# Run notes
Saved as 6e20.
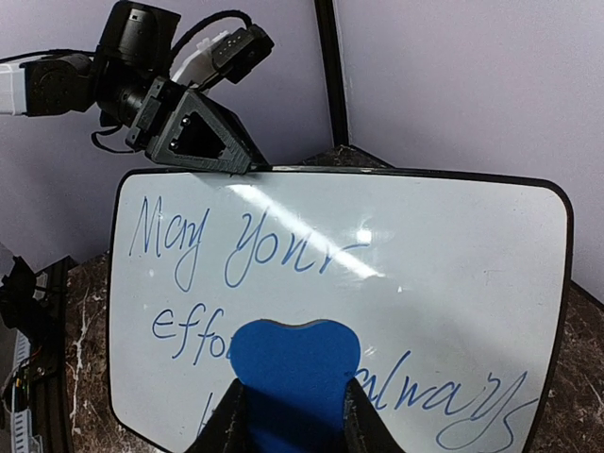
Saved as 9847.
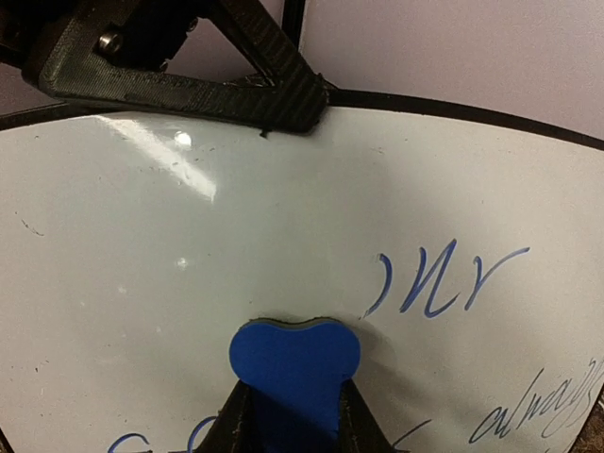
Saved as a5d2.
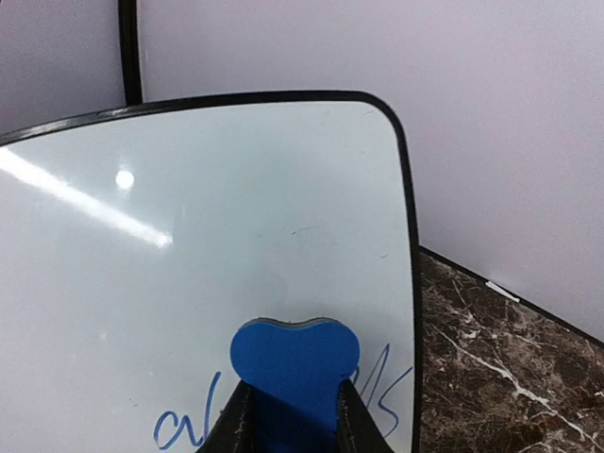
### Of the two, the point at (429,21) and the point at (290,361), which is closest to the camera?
point at (290,361)

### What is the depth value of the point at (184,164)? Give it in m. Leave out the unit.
0.133

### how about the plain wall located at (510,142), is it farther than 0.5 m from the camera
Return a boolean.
False

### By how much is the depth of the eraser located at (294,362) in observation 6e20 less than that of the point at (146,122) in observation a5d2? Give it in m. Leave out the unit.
0.038

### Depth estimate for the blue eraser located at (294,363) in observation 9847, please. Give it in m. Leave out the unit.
0.086

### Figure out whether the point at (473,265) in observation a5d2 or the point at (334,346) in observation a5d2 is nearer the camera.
point at (334,346) in observation a5d2

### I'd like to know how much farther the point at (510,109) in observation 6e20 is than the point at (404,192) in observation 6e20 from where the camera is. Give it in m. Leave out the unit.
0.165

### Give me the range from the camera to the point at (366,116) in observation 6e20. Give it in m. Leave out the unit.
0.694

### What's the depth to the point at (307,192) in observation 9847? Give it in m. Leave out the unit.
0.097

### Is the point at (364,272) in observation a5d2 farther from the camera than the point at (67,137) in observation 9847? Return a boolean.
True

